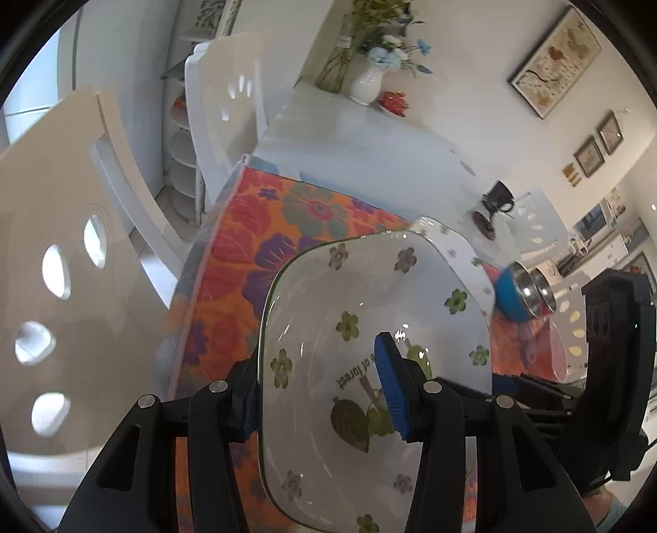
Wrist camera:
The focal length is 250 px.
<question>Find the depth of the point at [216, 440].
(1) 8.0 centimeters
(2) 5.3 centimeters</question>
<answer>2</answer>
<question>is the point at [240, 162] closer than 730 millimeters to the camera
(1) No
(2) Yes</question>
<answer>2</answer>
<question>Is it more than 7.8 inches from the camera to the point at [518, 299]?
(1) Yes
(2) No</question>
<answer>1</answer>
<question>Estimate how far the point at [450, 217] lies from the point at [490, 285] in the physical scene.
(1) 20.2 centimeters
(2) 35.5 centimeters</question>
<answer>1</answer>
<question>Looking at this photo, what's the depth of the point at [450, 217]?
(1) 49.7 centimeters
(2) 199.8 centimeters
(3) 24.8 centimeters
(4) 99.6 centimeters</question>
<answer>1</answer>
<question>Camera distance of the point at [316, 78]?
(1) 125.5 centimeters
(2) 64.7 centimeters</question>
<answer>2</answer>
